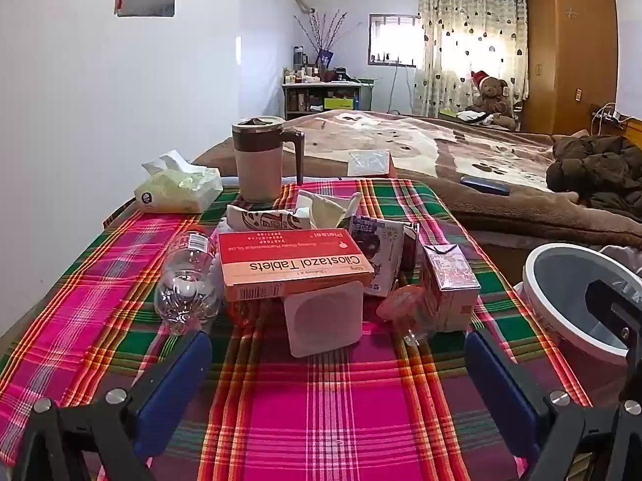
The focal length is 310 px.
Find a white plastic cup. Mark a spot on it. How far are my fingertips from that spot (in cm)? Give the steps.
Where the fingertips would meet: at (335, 325), depth ≈ 13.1 cm
White plastic cup: at (323, 322), depth ≈ 22.9 cm
Ahead = object depth − fingertip depth = 22.9 − 13.1 = 9.8 cm
Right of the fingertips ≈ -0.9 cm
Down from the fingertips ≈ 2.4 cm
Total distance = √(ahead² + right² + down²) = √(9.8² + (-0.9)² + 2.4²) = 10.1 cm
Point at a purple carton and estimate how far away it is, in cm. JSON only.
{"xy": [375, 244], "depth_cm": 28.0}
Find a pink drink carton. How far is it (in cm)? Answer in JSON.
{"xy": [450, 287], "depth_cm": 23.3}
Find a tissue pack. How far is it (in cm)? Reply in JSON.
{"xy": [179, 187], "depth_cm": 43.6}
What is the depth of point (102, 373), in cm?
19.2
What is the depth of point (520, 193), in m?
0.769
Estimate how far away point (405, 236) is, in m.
0.314
